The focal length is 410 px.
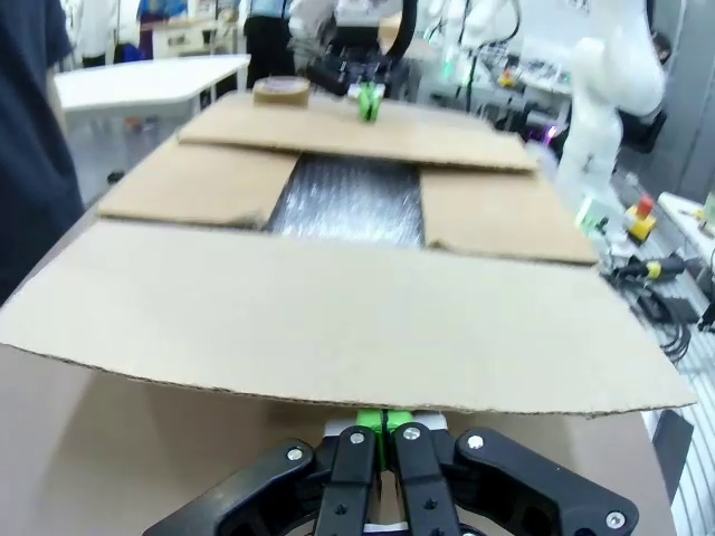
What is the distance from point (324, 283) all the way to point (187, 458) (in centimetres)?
14.0

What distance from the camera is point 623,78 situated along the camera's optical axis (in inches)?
20.70

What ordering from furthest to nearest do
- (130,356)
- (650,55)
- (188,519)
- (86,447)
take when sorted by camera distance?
1. (650,55)
2. (86,447)
3. (130,356)
4. (188,519)

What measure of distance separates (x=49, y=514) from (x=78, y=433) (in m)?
0.06

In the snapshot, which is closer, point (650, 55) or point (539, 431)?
point (539, 431)

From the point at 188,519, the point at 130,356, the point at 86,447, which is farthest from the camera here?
the point at 86,447

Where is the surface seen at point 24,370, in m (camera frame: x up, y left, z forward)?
(-0.072, 0.250, 0.234)

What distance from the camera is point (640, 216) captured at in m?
0.74

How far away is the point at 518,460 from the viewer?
3.40 inches

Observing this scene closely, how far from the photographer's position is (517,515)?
0.08m

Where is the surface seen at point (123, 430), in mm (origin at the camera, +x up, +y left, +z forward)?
(-100, 147, 223)

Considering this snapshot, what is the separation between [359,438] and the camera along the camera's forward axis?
107mm

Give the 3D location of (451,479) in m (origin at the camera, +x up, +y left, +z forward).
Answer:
(-0.054, -0.027, 0.096)

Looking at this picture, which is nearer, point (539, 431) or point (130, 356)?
point (130, 356)

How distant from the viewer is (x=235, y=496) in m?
0.09

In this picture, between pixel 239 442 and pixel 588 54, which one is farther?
pixel 588 54

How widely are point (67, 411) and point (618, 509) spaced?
0.30 meters

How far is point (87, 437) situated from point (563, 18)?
123.64 inches

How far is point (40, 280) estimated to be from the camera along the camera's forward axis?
179 millimetres

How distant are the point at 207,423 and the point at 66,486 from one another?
0.11 metres

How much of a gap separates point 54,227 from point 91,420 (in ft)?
0.96

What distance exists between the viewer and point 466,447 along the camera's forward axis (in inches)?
3.72

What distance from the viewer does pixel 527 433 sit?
27.1 cm
